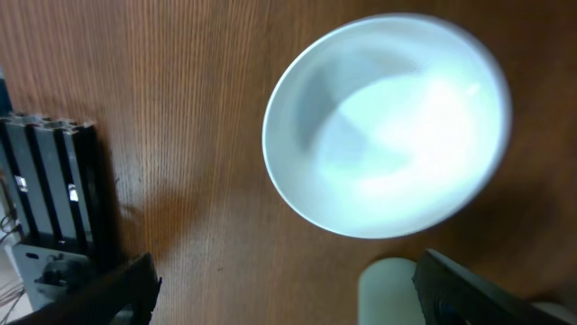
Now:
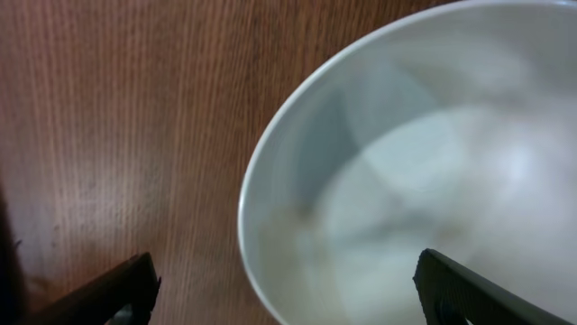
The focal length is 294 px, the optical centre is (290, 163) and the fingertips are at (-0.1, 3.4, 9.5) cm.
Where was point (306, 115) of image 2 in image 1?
[301, 84]
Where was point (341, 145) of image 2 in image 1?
[324, 103]
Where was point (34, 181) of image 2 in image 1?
[130, 135]
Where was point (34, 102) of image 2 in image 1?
[134, 84]
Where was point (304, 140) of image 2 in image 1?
[300, 100]
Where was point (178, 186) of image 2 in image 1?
[221, 135]
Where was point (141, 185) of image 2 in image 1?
[198, 134]
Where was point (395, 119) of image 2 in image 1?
[358, 83]
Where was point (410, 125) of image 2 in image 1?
[368, 86]
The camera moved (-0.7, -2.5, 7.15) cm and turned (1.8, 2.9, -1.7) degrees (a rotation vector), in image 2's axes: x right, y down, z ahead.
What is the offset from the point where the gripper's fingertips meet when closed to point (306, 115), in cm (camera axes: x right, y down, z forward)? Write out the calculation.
Same point in image 1: (301, 84)
Lens distortion: small
With the camera's turn undone = (301, 84) rotated by (-1.8, -2.9, 1.7) degrees = (288, 94)
Parallax in y = 94 − 115 = -21 px
Pixels from centre = 94 − 163 = -69 px
Depth = (focal length × move down − pixels from centre × move ahead) / parallax = (294 × (-2.5) − (-69) × 7.15) / (-21) = (-735 − (-493.35)) / (-21) = -241.65 / (-21) = 11.5 cm
Right of the camera = (x − centre x) × depth / focal length = (306 − 290) × 11.5 / 294 = 0.6 cm
Down from the camera = (y − centre y) × depth / focal length = (115 − 163) × 11.5 / 294 = -1.9 cm
Offset = (right, down, depth) − fingertips = (0.6, -1.9, 11.5) − (-0.1, 3.4, 9.5) = (0.7, -5.3, 2.0) cm
Between the fingers? no
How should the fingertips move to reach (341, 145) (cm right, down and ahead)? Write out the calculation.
Same point in image 1: (324, 103)
Lens distortion: small
With the camera's turn undone = (324, 103) rotated by (-1.8, -2.9, 1.7) degrees = (310, 114)
Parallax in x = 310 − 341 = -31 px
Pixels from centre = 310 − 290 = 20 px
Depth = (focal length × move right − pixels from centre × move ahead) / parallax = (294 × (-0.7) − 20 × 7.15) / (-31) = (-205.8 − 143) / (-31) = -348.8 / (-31) = 11.3 cm
Right of the camera = (x − centre x) × depth / focal length = (341 − 290) × 11.3 / 294 = 2.0 cm
Down from the camera = (y − centre y) × depth / focal length = (145 − 163) × 11.3 / 294 = -0.7 cm
Offset = (right, down, depth) − fingertips = (2.0, -0.7, 11.3) − (-0.1, 3.4, 9.5) = (2.1, -4.1, 1.8) cm
Between the fingers? no
